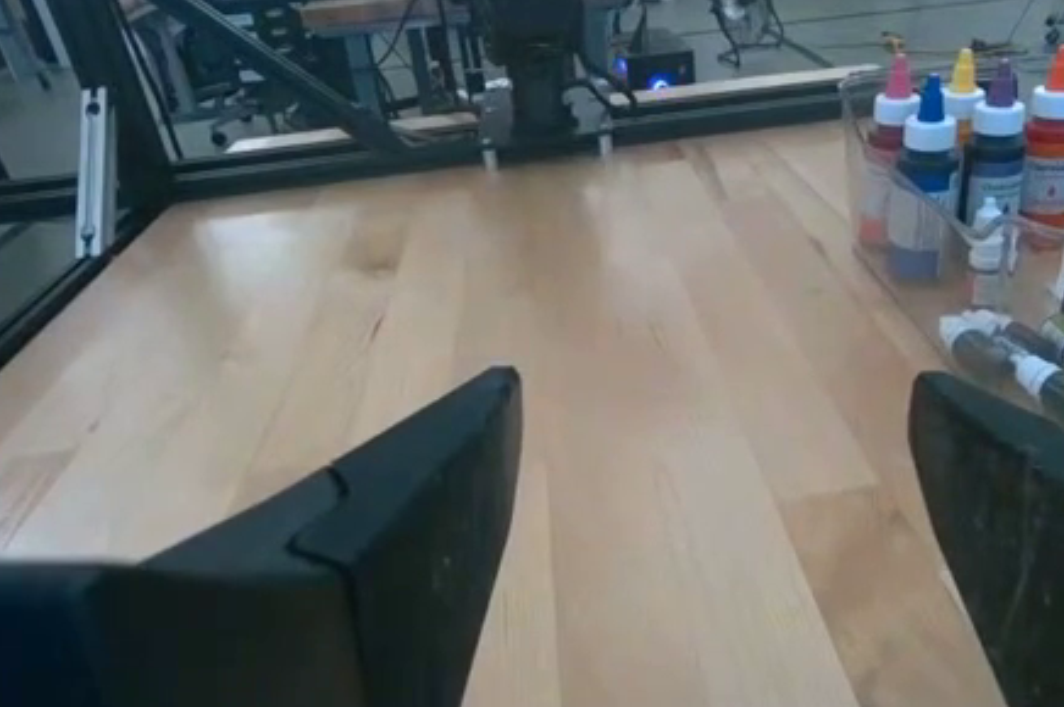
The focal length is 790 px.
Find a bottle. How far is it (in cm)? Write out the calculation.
Position in the image: (926, 164)
Opposite edges: (908, 278), (941, 93)
Apparent size = √((941 - 908)² + (278 - 93)²) = 188 px
Physical size ≈ 10.6 cm
Depth = focal length · physical size / apparent size = 790 · 10.6 / 188 = 44.5 cm
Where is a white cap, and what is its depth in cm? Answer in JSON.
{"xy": [1055, 106], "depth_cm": 44.7}
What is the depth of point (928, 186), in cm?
44.3
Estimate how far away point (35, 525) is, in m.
0.346
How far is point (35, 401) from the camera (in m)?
0.433
